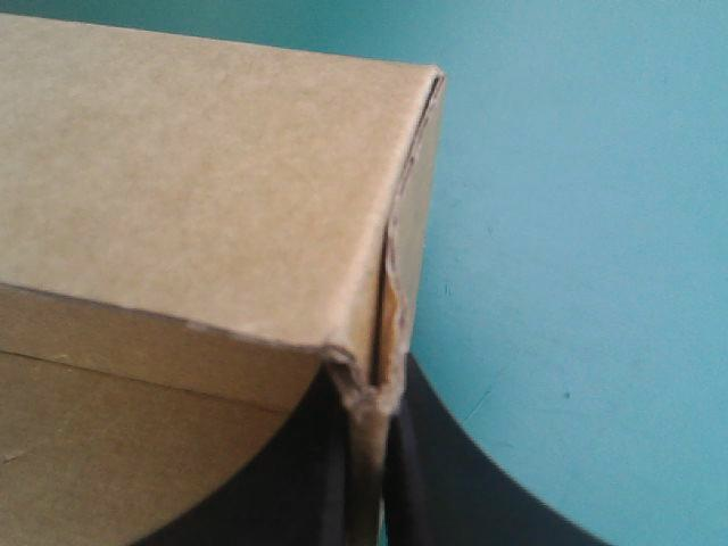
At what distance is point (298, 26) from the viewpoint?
12.38 inches

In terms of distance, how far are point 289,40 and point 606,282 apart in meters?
0.210

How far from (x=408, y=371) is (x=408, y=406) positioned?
0.045 feet

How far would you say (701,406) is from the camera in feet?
0.849

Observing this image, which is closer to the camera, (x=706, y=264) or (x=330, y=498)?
(x=330, y=498)

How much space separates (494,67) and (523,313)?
0.131m

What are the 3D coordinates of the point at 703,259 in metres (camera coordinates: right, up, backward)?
(0.162, -0.006, -0.269)

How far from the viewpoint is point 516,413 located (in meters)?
0.262

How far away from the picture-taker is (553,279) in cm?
27.4

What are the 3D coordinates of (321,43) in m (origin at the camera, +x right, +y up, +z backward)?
(-0.023, 0.112, -0.312)

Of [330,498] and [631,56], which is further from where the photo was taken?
[631,56]

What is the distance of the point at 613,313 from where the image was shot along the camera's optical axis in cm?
26.8

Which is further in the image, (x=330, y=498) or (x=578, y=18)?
(x=578, y=18)

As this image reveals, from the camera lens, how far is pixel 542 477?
256 mm

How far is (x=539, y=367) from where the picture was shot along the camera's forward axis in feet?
0.871

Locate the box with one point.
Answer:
[206,183]

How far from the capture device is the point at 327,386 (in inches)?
3.97

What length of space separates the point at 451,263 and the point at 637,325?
3.58 inches
